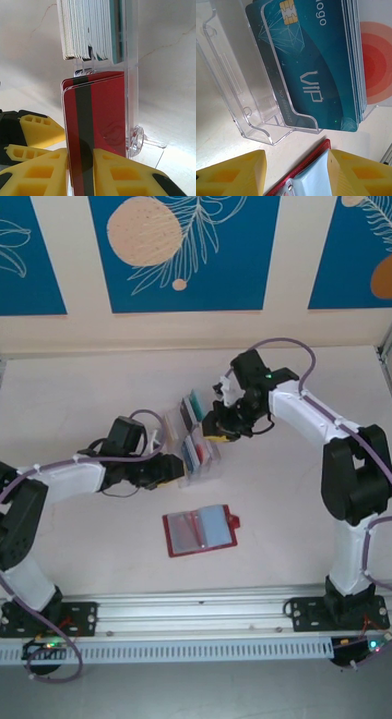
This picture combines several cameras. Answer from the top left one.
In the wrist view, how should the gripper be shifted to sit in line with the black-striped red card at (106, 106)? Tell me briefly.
Slide 1.3 centimetres right and 2.9 centimetres up.
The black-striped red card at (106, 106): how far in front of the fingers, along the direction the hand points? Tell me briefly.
That'd be 0.7 centimetres.
